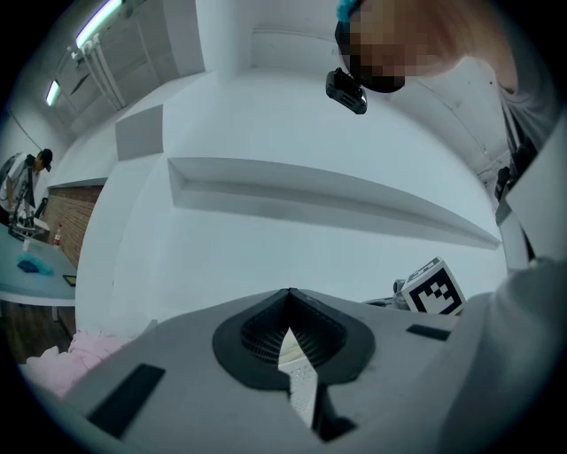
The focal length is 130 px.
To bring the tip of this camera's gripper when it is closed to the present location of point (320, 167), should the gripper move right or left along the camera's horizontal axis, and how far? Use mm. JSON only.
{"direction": "right", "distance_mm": 116}

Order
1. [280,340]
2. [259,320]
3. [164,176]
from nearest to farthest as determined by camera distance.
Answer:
1. [259,320]
2. [280,340]
3. [164,176]

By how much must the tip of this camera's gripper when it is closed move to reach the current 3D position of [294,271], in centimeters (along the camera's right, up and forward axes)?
(2.7, -11.7, 36.6)

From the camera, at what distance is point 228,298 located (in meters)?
0.418

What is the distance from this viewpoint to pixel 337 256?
0.511 metres

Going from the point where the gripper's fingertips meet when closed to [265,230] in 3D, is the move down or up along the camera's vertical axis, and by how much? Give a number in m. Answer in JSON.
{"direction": "up", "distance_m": 0.035}

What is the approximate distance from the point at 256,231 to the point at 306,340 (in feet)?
1.486

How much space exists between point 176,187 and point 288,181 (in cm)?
51.0

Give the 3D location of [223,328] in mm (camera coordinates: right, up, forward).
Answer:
(-30, -51, 53)

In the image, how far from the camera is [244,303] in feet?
0.263

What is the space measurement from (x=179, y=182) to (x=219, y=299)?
0.541 meters

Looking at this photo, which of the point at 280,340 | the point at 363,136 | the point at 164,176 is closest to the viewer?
the point at 280,340

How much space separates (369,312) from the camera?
6.2 cm

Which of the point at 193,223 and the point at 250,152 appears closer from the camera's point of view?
the point at 250,152

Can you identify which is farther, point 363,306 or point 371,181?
point 371,181

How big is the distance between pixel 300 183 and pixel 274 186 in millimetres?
121

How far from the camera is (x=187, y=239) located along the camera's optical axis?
47.0 cm

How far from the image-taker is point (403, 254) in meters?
0.540

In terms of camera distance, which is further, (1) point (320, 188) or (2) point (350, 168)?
(1) point (320, 188)

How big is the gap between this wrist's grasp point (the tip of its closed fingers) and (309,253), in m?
0.408

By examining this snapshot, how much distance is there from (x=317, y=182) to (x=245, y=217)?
321 mm

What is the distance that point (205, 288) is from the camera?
0.420 m

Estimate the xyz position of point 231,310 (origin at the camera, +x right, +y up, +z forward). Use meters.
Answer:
(-0.032, -0.052, 0.070)

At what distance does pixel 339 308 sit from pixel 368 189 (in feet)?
1.876

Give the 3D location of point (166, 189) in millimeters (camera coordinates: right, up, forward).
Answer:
(-498, 153, 447)

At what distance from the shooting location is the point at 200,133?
46.3 centimetres

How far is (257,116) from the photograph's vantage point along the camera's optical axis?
52.4 cm
